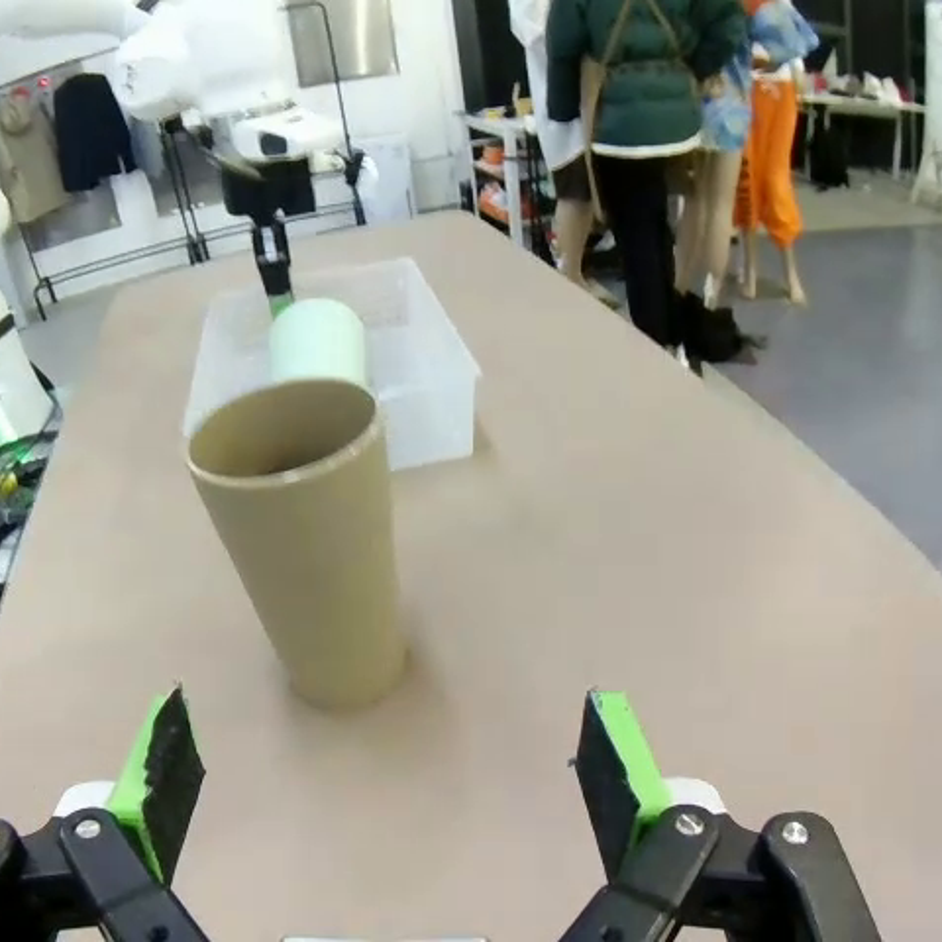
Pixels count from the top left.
To grasp the brown cup, what opening width is needed? Report lengths in m.
0.072
Tell me how far into the scene the brown cup sits, measured from the camera. Report lengths in m.
0.286
